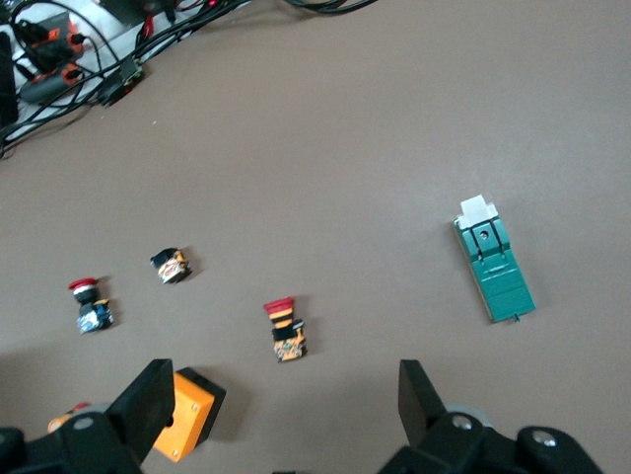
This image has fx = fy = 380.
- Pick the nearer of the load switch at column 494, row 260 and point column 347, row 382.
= load switch at column 494, row 260
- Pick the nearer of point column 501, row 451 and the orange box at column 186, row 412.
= point column 501, row 451
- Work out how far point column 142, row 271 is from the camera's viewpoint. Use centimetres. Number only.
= 57.0
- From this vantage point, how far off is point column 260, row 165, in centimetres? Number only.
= 52.8
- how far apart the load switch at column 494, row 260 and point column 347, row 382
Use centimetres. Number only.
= 22.5
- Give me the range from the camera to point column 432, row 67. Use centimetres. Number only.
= 47.1
